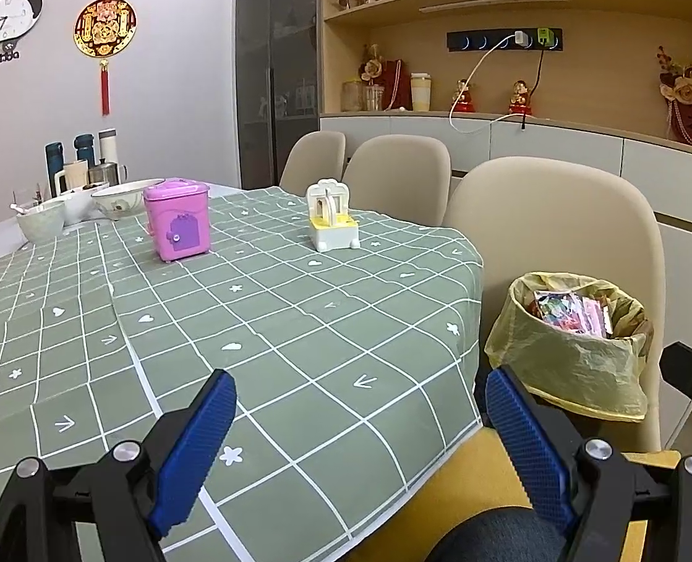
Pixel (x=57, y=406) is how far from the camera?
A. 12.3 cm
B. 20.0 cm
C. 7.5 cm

B.

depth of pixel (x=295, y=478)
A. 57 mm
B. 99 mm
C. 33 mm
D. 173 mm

D.

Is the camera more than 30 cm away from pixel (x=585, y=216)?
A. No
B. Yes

B.

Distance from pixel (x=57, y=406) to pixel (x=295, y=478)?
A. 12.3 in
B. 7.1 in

B.

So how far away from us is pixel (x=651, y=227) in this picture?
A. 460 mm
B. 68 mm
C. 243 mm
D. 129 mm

A.

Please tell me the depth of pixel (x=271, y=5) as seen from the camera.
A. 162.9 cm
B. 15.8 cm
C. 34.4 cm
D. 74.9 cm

A.

